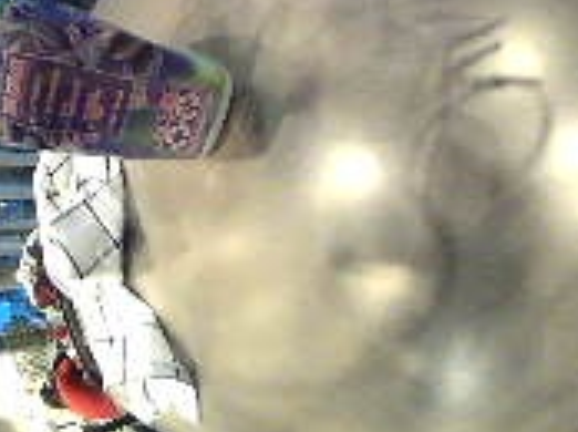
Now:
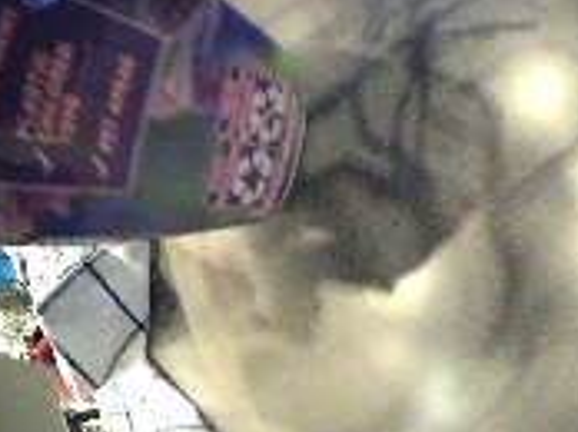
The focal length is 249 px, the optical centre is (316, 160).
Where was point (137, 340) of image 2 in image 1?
[114, 254]
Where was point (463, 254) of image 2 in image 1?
[240, 135]
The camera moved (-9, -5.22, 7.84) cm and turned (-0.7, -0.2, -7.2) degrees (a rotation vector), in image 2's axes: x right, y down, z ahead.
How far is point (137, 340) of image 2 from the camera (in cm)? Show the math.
Same point in image 1: (114, 254)
Lens distortion: too large to triangulate
Depth by eye: about 11.7 cm
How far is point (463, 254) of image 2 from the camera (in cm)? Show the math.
Same point in image 1: (240, 135)
Lens distortion: too large to triangulate
Depth by eye: about 7.0 cm
